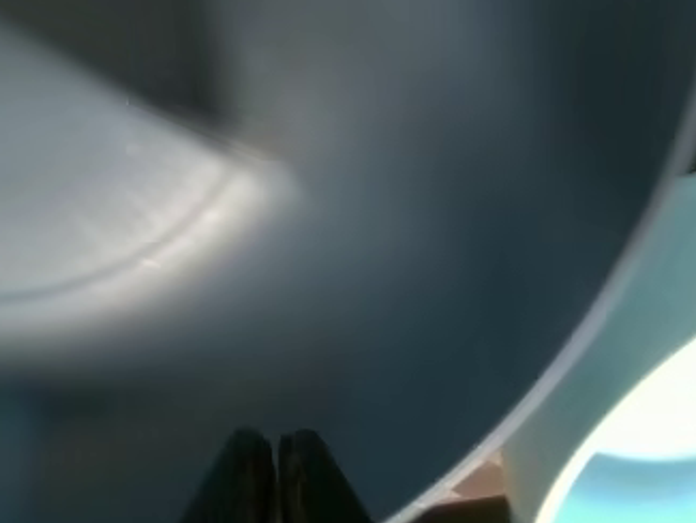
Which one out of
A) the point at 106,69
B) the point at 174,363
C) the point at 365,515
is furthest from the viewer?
the point at 174,363

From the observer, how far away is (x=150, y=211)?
128mm

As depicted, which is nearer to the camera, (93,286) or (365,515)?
(365,515)

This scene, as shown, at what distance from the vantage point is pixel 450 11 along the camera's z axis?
0.116 meters

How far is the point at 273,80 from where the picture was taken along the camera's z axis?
121 mm

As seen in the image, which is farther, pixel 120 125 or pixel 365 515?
pixel 120 125

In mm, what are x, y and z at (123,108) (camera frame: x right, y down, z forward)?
(-40, -27, 118)

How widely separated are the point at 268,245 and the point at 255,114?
0.025 m

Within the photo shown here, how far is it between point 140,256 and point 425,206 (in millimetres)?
54

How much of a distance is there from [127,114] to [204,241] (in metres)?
0.028

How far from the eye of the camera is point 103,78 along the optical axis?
0.377 feet

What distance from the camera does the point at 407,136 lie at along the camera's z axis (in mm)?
125

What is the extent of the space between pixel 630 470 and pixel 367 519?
0.137 metres

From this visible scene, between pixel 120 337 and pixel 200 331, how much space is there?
1.6 centimetres

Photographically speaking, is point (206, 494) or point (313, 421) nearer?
point (206, 494)

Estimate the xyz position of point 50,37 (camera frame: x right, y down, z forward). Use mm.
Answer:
(-50, -38, 110)

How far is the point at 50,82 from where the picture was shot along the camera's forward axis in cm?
11.4

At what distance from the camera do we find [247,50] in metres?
0.118

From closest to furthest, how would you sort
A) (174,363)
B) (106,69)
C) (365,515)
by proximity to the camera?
(365,515), (106,69), (174,363)

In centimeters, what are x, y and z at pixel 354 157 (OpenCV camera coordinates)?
(0.1, -1.9, 12.7)

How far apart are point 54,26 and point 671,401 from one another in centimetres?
16.0

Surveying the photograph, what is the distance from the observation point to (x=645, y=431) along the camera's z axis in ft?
0.596

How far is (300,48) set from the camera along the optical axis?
119 millimetres
